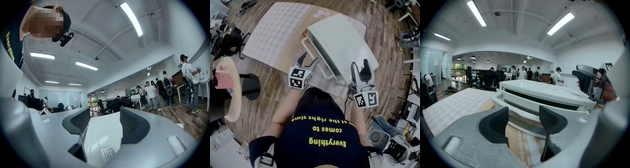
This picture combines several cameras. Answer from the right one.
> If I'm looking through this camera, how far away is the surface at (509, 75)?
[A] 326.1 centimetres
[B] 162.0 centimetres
[A]
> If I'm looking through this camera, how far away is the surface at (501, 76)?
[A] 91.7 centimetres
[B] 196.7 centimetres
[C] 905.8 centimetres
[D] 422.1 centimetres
[B]
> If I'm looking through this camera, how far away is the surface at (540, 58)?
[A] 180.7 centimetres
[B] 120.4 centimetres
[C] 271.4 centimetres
[C]
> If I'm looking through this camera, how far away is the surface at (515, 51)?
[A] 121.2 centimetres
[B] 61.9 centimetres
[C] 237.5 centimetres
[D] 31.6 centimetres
[C]
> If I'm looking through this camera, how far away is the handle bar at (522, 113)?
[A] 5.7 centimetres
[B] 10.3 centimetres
[B]
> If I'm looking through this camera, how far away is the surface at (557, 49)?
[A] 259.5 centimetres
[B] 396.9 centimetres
[A]
